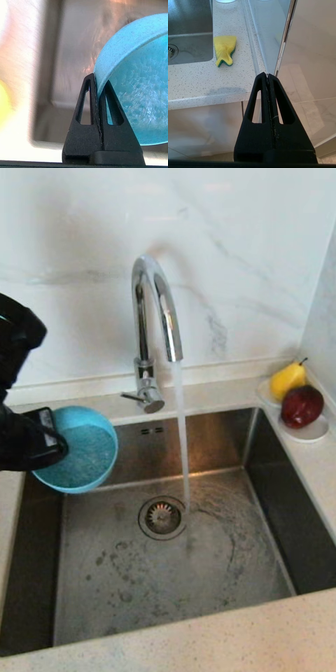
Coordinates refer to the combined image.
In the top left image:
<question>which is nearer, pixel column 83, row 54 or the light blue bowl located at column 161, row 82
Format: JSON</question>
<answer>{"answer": "light blue bowl located at column 161, row 82"}</answer>
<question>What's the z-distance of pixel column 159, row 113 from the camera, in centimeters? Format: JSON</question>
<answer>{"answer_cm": 15.9}</answer>
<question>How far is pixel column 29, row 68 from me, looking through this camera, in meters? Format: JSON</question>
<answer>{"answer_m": 0.272}</answer>
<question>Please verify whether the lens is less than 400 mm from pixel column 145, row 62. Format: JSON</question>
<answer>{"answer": true}</answer>
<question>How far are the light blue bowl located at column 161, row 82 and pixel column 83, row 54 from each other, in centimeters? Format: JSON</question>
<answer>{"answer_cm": 35.8}</answer>
